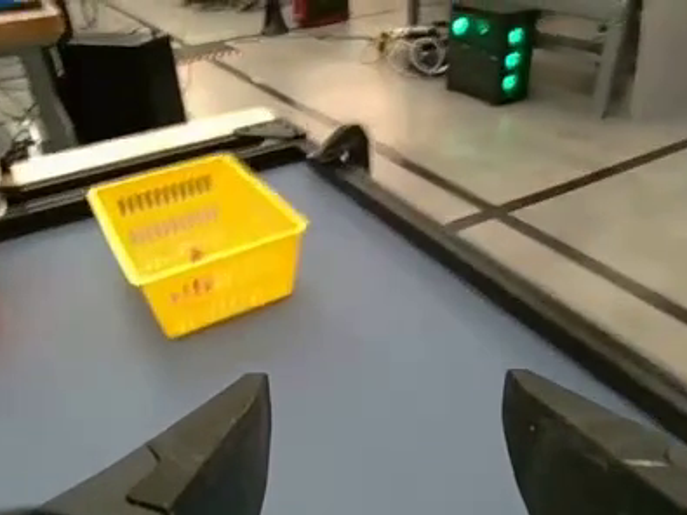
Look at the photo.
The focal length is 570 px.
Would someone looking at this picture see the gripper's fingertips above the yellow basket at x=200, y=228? no
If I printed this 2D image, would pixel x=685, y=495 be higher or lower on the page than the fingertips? lower
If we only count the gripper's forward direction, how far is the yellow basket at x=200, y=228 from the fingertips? 36.3 cm
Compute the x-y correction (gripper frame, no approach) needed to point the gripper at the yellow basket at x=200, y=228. 11.6 cm to the left and 4.5 cm down
